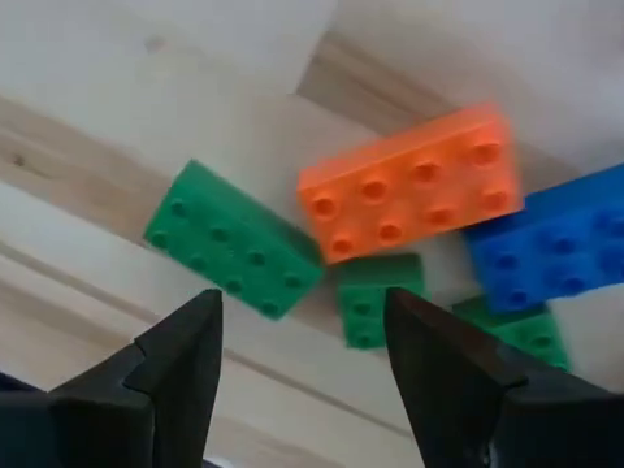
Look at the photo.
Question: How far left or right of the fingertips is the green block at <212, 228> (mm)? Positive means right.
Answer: -28

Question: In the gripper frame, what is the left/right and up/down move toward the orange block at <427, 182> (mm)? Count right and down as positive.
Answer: 41, -26

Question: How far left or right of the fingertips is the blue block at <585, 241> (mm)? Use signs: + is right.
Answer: 90

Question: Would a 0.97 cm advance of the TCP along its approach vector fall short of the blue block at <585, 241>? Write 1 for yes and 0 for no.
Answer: 1

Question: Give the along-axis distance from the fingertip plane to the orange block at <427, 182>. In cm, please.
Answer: 3.2

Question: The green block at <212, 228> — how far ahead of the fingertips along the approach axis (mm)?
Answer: 51

